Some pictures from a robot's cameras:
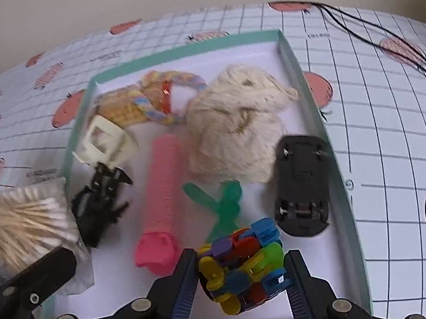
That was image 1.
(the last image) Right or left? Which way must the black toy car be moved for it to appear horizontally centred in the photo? Left
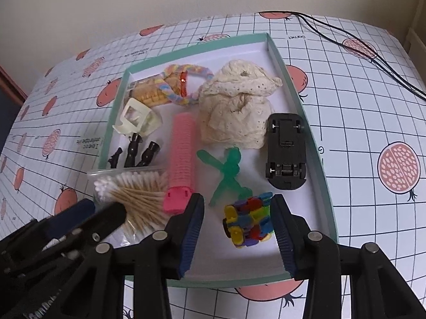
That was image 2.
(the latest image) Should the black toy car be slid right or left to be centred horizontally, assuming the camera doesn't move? Left
